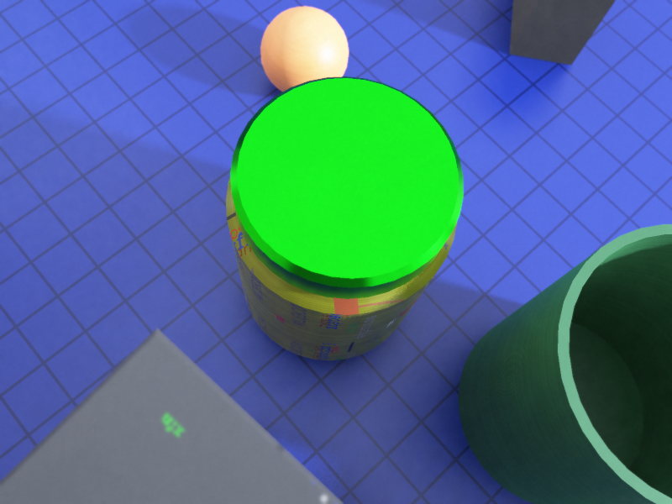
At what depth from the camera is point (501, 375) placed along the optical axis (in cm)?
20.6

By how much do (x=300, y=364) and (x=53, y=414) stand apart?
98 millimetres

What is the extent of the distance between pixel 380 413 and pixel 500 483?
0.05 m

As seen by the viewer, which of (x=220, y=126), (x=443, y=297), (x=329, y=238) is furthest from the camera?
(x=220, y=126)

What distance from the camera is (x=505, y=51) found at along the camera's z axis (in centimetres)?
32.0

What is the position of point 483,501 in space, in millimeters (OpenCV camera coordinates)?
(57, 97, 246)

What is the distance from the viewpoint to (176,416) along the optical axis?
87mm

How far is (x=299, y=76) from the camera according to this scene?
0.27m

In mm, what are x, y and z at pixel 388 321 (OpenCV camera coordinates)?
(17, 23, 209)

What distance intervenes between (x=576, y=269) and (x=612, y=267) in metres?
0.04

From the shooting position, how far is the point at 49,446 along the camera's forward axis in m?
0.08

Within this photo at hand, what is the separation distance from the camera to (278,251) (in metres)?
0.17

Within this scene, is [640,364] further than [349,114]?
Yes

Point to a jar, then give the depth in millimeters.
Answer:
(340,212), 173 millimeters

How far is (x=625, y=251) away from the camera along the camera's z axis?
187 millimetres

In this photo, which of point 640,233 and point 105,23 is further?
point 105,23

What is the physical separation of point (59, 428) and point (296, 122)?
117 millimetres

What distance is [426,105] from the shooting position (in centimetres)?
30.5
